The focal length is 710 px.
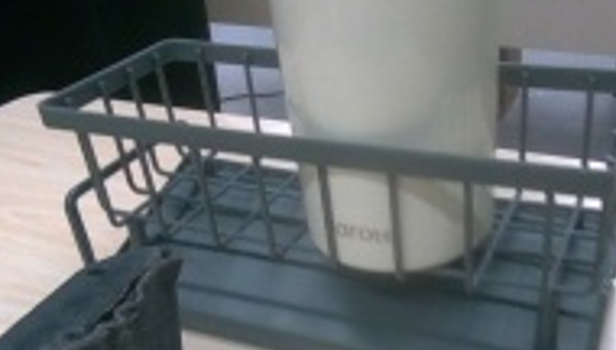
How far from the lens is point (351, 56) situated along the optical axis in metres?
0.229

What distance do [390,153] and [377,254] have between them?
0.048 metres

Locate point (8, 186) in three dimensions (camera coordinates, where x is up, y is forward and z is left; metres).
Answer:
(-0.008, 0.475, 0.189)

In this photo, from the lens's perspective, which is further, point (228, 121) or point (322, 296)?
point (228, 121)

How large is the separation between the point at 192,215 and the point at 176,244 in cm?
1.9

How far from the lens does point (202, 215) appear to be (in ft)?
1.212

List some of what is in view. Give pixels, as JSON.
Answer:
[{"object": "wire basket", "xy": [358, 234]}]

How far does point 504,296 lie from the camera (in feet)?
0.944

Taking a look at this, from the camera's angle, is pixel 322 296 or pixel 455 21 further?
pixel 322 296

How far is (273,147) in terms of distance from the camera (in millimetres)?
254

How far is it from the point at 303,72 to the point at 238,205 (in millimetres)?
141

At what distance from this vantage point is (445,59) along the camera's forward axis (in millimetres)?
229

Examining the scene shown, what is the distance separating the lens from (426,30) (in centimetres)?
22.3

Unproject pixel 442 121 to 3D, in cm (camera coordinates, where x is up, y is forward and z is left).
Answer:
(1.8, 23.8, -4.6)

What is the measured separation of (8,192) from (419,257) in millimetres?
309

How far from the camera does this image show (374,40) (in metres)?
0.224

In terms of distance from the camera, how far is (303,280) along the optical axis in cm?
31.9

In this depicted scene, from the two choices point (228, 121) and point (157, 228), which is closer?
point (157, 228)
